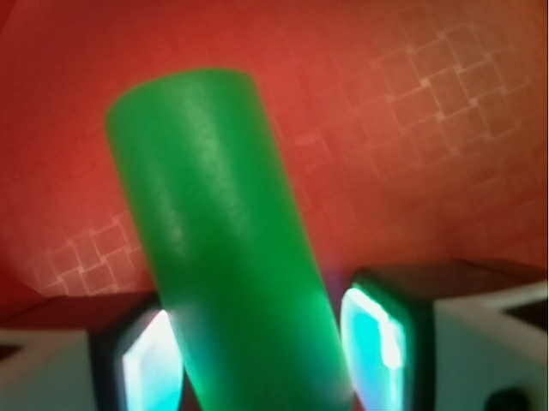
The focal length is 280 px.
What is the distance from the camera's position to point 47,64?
0.071 meters

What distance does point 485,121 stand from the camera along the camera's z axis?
0.189ft

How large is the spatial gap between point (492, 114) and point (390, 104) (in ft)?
0.074

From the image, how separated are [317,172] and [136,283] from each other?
5.2cm

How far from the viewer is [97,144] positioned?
70 mm

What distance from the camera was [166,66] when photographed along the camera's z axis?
0.067 m

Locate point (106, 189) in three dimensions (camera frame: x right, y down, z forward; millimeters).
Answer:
(-39, -5, 70)

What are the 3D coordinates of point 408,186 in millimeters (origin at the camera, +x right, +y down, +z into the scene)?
(32, -5, 60)

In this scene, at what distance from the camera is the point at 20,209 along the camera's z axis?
0.243 ft

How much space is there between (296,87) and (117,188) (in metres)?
0.050

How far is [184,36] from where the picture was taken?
0.066 metres

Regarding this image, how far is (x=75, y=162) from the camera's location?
71 millimetres

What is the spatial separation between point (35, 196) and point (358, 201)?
0.084 m

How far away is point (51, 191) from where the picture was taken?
2.85 inches

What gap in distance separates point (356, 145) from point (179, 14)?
0.174 feet

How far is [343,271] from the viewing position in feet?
0.207

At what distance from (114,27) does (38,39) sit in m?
0.025

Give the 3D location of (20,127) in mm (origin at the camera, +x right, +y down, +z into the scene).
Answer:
(-67, -23, 73)
